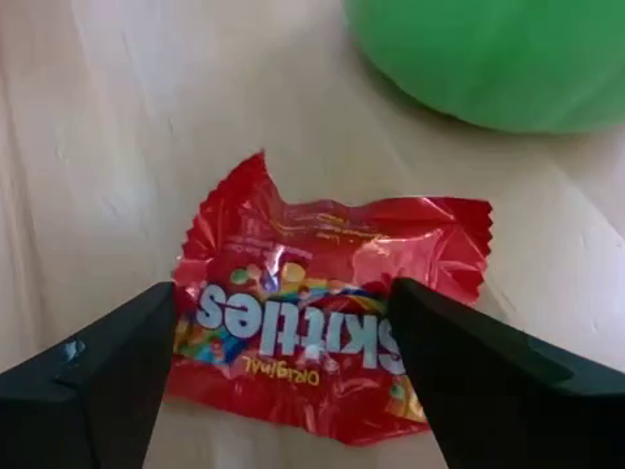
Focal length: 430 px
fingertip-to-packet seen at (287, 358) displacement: 0.3 centimetres left / 0.5 centimetres down / 1.5 centimetres back.
